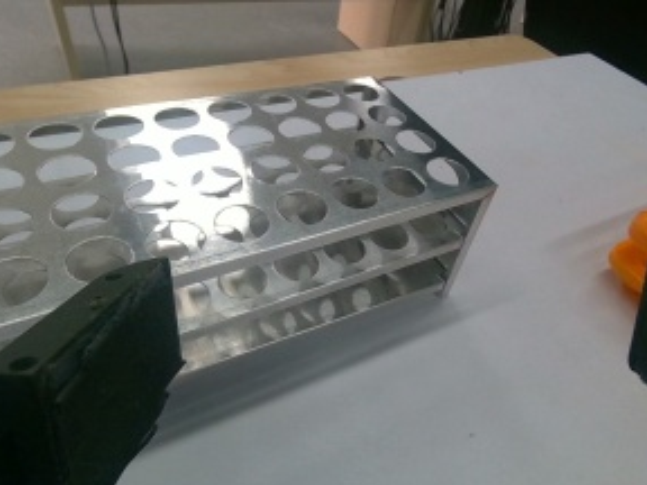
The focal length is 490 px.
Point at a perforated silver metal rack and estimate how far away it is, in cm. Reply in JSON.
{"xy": [308, 203], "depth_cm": 18.4}
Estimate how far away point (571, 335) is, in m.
0.26
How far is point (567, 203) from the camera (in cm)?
33.9
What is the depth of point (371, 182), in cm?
19.5
